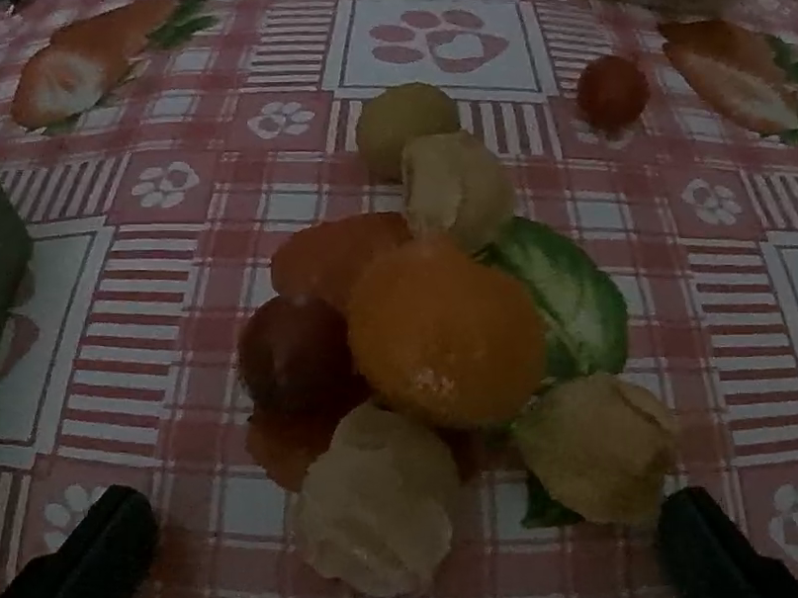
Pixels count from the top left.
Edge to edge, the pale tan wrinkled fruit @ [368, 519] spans 3cm.
